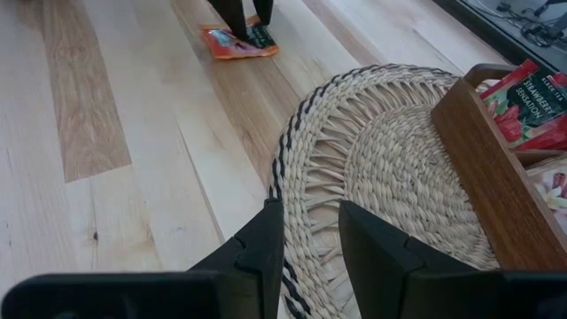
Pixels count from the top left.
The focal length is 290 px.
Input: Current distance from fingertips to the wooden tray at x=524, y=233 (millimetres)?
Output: 184
